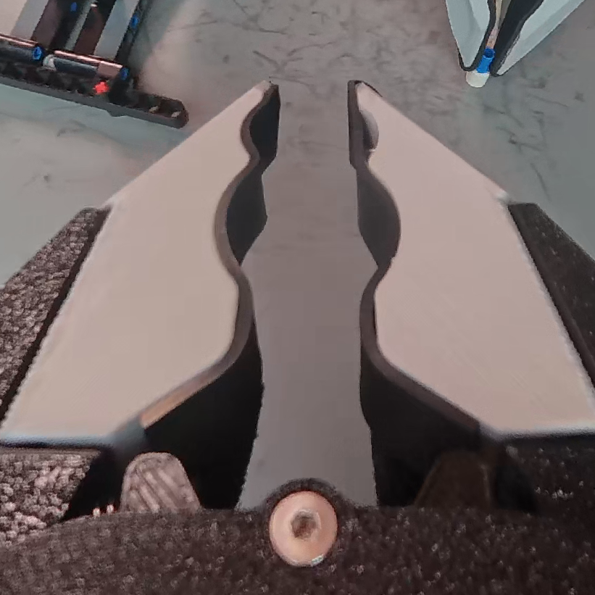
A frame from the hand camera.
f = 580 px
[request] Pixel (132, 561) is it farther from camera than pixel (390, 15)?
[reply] No
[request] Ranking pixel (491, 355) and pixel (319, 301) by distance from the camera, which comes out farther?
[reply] Pixel (319, 301)
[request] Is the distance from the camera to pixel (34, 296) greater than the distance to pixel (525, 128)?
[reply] No
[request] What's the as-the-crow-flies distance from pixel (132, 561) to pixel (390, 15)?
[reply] 201 mm
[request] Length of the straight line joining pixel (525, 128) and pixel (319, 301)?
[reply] 94 mm
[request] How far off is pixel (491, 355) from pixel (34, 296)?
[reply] 61 mm
